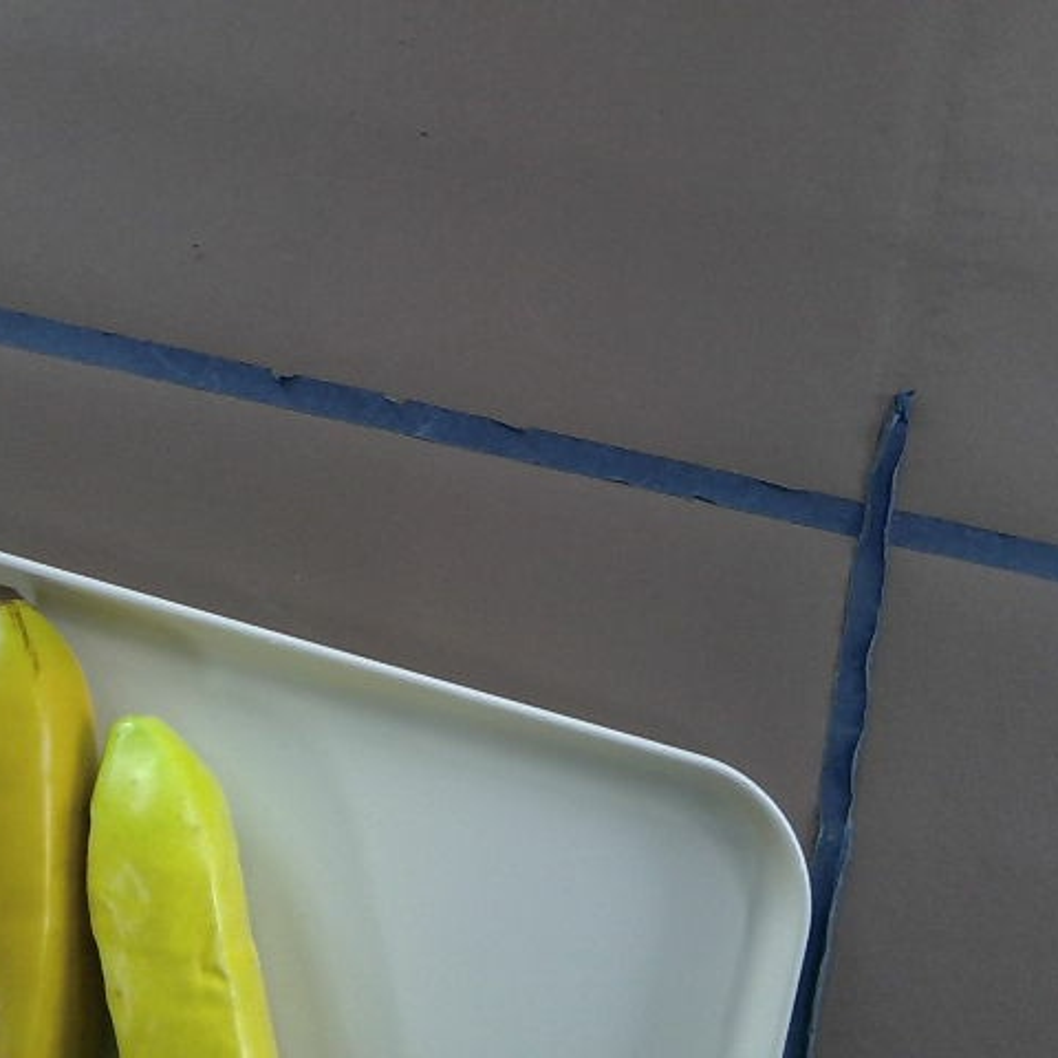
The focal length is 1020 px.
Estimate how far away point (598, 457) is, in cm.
27.6
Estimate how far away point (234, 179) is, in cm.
28.2
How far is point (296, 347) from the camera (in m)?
0.276
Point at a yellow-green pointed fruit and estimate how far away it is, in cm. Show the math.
Position in the image: (168, 902)
Endpoints: (91, 908), (241, 879)
Apparent size = √((241 − 91)² + (908 − 879)²) = 153 px
Real size ≈ 3.2 cm
Depth = focal length × real size / apparent size = 1020 × 3.2 / 153 = 21.3 cm
